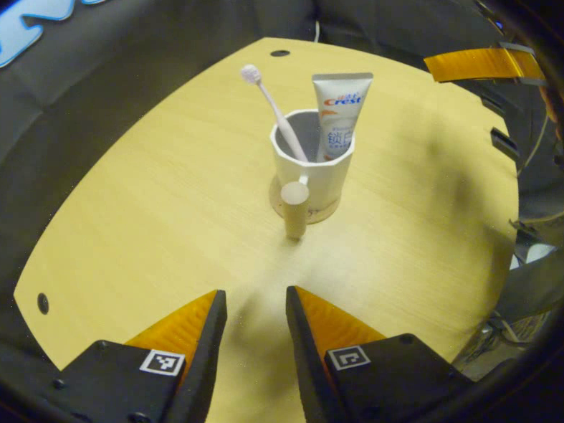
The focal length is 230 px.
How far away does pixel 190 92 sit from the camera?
0.428 meters

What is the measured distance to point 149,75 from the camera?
0.351 m

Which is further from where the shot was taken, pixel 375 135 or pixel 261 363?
pixel 375 135

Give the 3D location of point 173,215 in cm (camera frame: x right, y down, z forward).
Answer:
(-15.2, 0.8, 29.6)

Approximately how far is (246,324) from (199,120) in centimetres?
39.2

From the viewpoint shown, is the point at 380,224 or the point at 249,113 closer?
the point at 380,224

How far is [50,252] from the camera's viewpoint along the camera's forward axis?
27.1 cm

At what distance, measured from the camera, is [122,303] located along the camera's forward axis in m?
0.234

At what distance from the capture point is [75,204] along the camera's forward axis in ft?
1.032

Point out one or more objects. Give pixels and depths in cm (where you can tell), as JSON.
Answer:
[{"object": "coaster", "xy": [321, 215], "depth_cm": 27.3}, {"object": "wooden desktop", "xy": [156, 209], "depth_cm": 30.3}, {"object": "toothbrush", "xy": [274, 110]}, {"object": "toothpaste", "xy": [340, 112]}]

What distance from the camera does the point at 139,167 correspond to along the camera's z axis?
34.3 cm

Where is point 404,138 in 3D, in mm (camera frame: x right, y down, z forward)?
(213, -133, 331)

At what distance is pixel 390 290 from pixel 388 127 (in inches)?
11.51

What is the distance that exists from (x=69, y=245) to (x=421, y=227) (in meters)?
0.562

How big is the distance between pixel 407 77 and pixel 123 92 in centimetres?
66.4

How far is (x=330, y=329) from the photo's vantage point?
9.4 centimetres

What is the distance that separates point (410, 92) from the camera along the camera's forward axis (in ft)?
1.280
